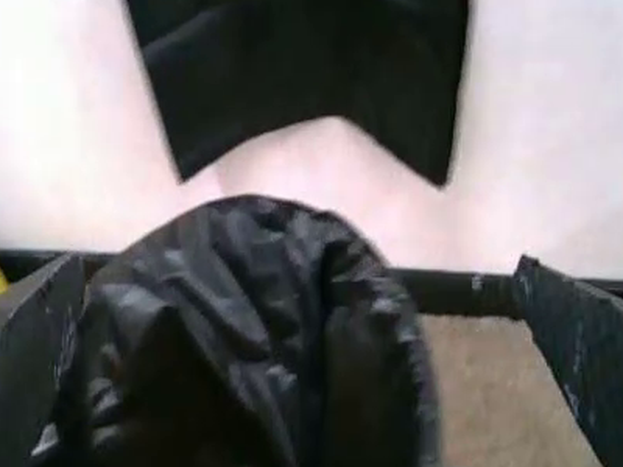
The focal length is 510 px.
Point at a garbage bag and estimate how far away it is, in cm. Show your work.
Position in the image: (290, 3)
Edges: (136, 34), (464, 34)
Size in the image = 464 − 136 = 328 px
Physical size ≈ 26.2 cm
Distance = focal length × physical size ÷ size in the image = 510 × 26.2 ÷ 328 = 40.7 cm
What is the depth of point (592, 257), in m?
0.527
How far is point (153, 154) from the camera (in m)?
0.605
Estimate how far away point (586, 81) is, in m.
0.431
